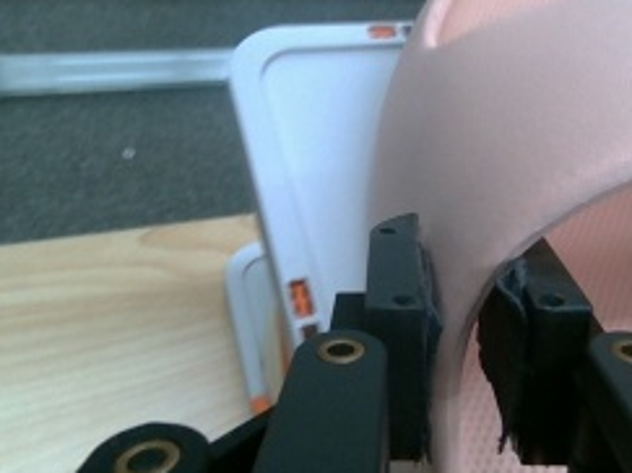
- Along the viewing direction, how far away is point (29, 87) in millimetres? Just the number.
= 1119
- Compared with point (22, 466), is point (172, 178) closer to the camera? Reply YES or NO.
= NO.
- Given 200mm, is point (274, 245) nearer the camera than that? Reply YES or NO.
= YES.
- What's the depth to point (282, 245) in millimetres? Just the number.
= 149
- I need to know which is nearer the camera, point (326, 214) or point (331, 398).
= point (331, 398)
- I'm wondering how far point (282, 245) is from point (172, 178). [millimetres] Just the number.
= 968
